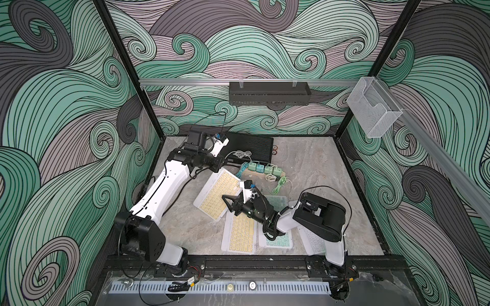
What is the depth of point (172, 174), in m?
0.514
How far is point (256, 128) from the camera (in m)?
1.230
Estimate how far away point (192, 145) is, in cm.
62.1
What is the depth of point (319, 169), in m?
1.063
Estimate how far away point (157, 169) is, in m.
1.074
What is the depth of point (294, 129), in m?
1.243
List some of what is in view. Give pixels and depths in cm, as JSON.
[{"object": "white slotted cable duct", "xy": [114, 287], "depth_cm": 71.0}, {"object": "black base rail", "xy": [129, 264], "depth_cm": 76.2}]
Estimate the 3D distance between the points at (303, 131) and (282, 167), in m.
0.345
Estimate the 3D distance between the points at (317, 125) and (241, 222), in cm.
79.8
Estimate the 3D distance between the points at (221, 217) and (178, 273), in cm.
26.7
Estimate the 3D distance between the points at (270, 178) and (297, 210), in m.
0.421
